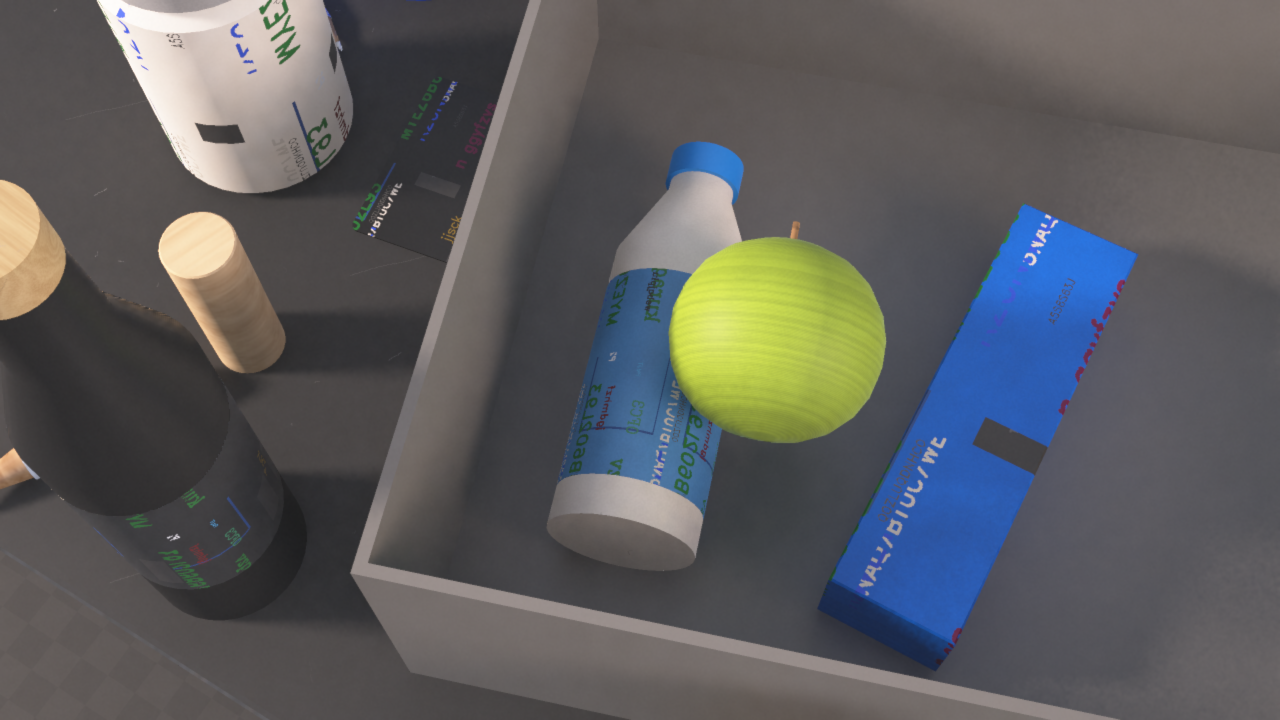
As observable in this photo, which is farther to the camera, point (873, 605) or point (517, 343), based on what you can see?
point (517, 343)

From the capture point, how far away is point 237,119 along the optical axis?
1.852 feet

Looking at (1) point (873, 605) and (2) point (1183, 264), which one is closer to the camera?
(1) point (873, 605)

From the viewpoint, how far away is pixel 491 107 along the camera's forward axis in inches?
25.07

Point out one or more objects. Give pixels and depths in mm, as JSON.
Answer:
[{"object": "bottle", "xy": [138, 430], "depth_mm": 404}, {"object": "card", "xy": [430, 171], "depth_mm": 622}]

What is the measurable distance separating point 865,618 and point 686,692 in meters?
0.09

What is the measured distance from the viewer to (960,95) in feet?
2.08

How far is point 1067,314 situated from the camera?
54.5 cm

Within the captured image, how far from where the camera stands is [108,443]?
0.40 m

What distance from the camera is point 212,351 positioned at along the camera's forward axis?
1.920ft

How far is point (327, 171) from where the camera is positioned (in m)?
0.62

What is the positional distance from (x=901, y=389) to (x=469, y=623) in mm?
216

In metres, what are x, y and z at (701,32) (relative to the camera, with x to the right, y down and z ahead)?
(0.027, -0.144, 0.632)

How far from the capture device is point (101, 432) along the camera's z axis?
1.305ft

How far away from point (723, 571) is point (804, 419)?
0.306 feet

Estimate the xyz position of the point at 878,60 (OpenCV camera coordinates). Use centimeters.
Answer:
(10.4, -13.0, 62.4)

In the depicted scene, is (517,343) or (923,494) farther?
(517,343)

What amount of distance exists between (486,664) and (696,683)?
80 millimetres
